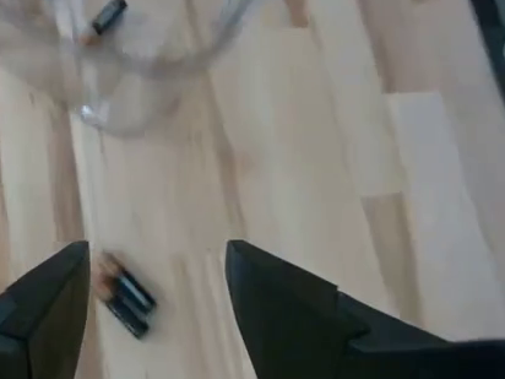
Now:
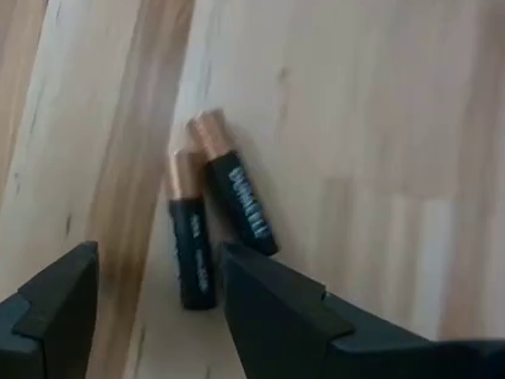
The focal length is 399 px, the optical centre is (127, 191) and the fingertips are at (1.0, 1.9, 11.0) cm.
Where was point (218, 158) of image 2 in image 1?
[115, 274]
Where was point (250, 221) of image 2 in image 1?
[139, 298]
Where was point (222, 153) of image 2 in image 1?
[115, 270]
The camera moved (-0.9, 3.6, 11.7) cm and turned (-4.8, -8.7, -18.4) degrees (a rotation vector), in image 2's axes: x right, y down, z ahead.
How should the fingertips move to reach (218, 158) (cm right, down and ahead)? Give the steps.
Match in image 1: (115, 274)
Lens distortion: small
With the camera's turn undone = (115, 274) rotated by (4.8, 8.7, 18.4) degrees = (154, 242)
Disparity in y = 242 - 158 = 84 px
Pixels from centre = 242 - 191 = 51 px
Depth = (focal length * move down - pixels from centre * move ahead) / disparity = (399 * 3.6 - 51 * 11.7) / 84 = (1436.4 - 596.7) / 84 = 839.7 / 84 = 10.0 cm
Right of the camera = (x - centre x) * depth / focal length = (218 - 127) * 10.0 / 399 = 2.3 cm
Down from the camera = (y - centre y) * depth / focal length = (158 - 191) * 10.0 / 399 = -0.8 cm
From the fingertips = (right, down, depth) - fingertips = (2.3, -0.8, 10.0) - (1.0, 1.9, 11.0) = (1.3, -2.7, -1.0) cm
Would closing now pinch that exact spot? no
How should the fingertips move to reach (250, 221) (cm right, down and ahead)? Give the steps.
Match in image 1: (139, 298)
Lens distortion: small
With the camera's turn undone = (139, 298) rotated by (4.8, 8.7, 18.4) degrees = (169, 272)
Disparity in x = 169 - 250 = -81 px
Pixels from centre = 169 - 127 = 42 px
Depth = (focal length * move right - pixels from centre * move ahead) / disparity = (399 * (-0.9) - 42 * 11.7) / (-81) = (-359.1 - 491.4) / (-81) = -850.5 / (-81) = 10.5 cm
Right of the camera = (x - centre x) * depth / focal length = (250 - 127) * 10.5 / 399 = 3.2 cm
Down from the camera = (y - centre y) * depth / focal length = (221 - 191) * 10.5 / 399 = 0.8 cm
From the fingertips = (right, down, depth) - fingertips = (3.2, 0.8, 10.5) - (1.0, 1.9, 11.0) = (2.2, -1.1, -0.5) cm
Would closing now pinch that exact spot? maybe
